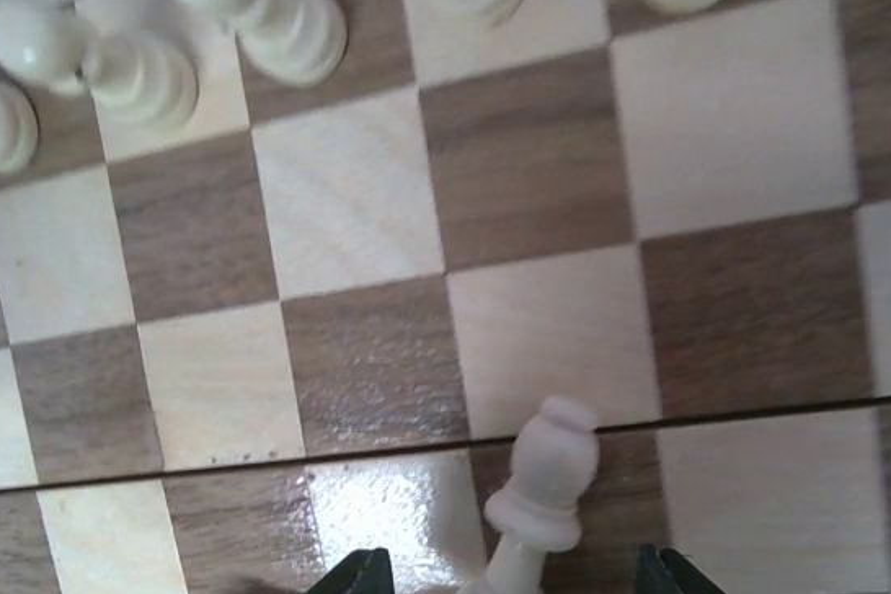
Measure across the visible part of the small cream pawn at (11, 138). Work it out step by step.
Physical size ≈ 1.6 cm
Edges: (11, 85), (11, 173)
Apparent size = 173 - 85 = 88 px
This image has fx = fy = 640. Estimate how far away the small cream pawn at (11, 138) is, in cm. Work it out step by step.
Distance from the camera = focal length * physical size / apparent size = 640 * 1.6 / 88 = 11.6 cm
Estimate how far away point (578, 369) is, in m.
0.100
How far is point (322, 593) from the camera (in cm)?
7.6
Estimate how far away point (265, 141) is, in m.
0.108
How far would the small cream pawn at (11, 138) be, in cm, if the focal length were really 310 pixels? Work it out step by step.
Distance from the camera = focal length * physical size / apparent size = 310 * 1.6 / 88 = 5.6 cm
